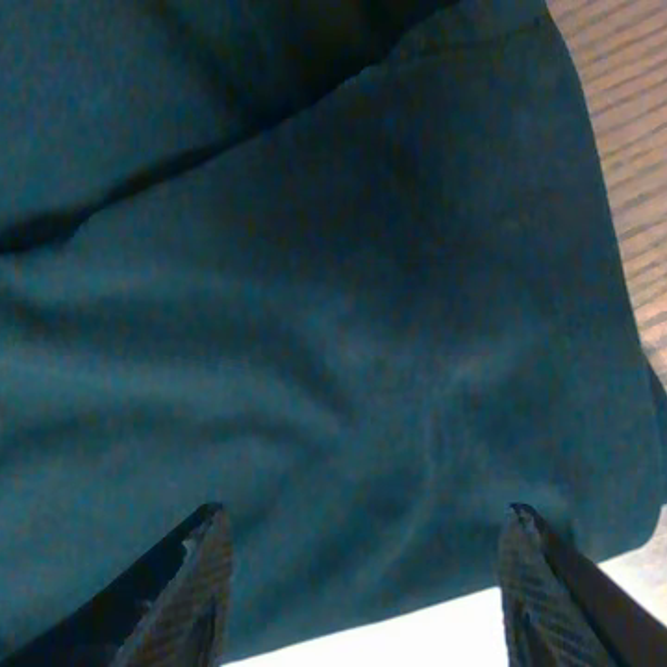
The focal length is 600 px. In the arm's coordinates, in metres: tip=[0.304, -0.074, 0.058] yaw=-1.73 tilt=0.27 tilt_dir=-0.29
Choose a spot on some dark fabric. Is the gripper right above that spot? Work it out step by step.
Dark fabric: pixel (182, 278)
Going straight down, the gripper lands at: (357, 421)
Gap right in the picture ≈ -0.046 m
Gap up in the picture ≈ 0.038 m
Picture right, in the arm's axes = (cos(yaw), sin(yaw)) = (cos(-1.73), sin(-1.73)) = (-0.159, -0.987)
Picture up, in the arm's axes = (-sin(yaw), cos(yaw)) = (0.987, -0.159)
Move = gap right × picture right + gap up × picture up = -0.046 × (-0.159, -0.987) + 0.038 × (0.987, -0.159) = (0.045, 0.039) m
New position = tip + move = (0.304, -0.074) + (0.045, 0.039) = (0.349, -0.035) m
Length of the move = √(0.045² + 0.039²) = 0.060 m
Lined up (within 0.02 m)? 0.060 ≥ 0.02, so no
